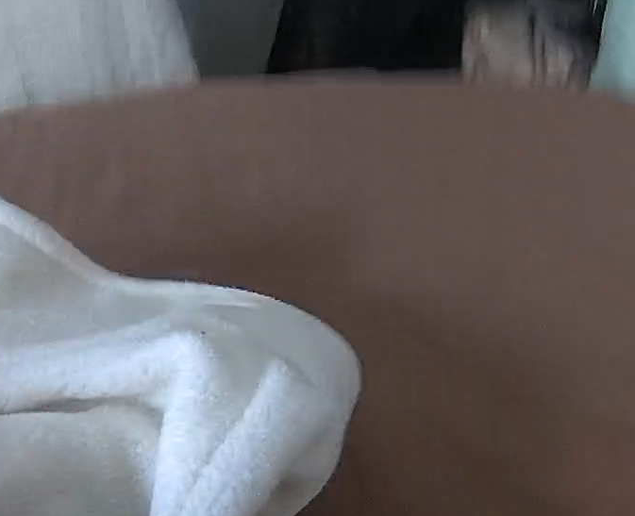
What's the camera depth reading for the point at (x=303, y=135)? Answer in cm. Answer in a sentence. The camera sees the point at (x=303, y=135) at a depth of 38.0 cm.
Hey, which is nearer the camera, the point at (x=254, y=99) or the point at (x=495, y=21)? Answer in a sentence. Out of the point at (x=254, y=99) and the point at (x=495, y=21), closest to the camera is the point at (x=254, y=99).
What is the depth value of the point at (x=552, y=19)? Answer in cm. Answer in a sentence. The point at (x=552, y=19) sits 79.6 cm from the camera.
